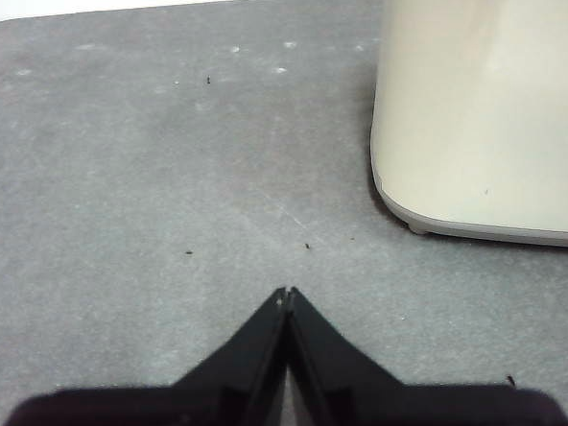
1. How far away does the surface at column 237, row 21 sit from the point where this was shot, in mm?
approx. 579 millimetres
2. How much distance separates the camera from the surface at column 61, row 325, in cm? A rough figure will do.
approx. 23 centimetres
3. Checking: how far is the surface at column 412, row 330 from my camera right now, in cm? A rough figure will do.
approx. 22 centimetres
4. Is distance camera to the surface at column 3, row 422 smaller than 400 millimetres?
yes
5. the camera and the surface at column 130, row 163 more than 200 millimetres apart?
yes
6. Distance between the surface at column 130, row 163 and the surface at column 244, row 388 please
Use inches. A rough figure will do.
approx. 12 inches
